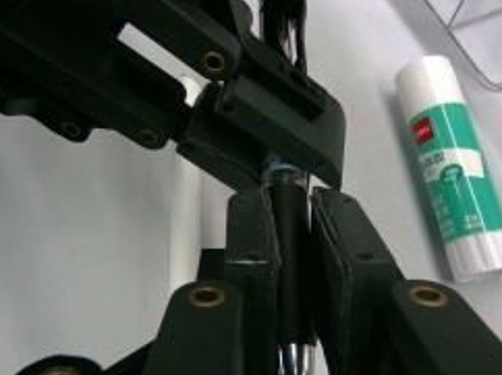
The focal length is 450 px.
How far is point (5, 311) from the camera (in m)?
0.185
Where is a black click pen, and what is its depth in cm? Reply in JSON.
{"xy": [283, 3], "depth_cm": 13.2}
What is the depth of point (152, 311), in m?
0.184
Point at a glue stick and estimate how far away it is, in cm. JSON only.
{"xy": [482, 251], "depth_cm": 16.7}
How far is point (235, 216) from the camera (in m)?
0.087
